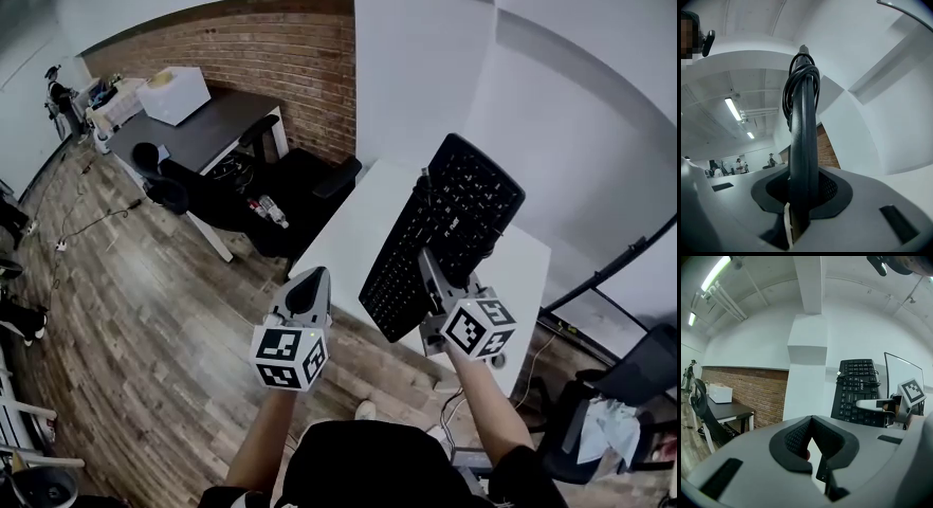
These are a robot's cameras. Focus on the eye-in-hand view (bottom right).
What's the z-distance of the keyboard @ (858,391) from the camera (millimeters)?
212 millimeters
What's the depth to the spot at pixel (788,393) (millimeters)?
824 millimeters
If you measured straight from the spot at pixel (772,336) to the spot at pixel (790,329) with a ruler, what would you get (millimeters)?
315 millimeters
How far from the camera would you say the spot at pixel (789,391) is (millimeters)?
826 millimeters
Out of the spot at pixel (772,336) and the spot at pixel (816,397), which one is the farther away?
The spot at pixel (772,336)
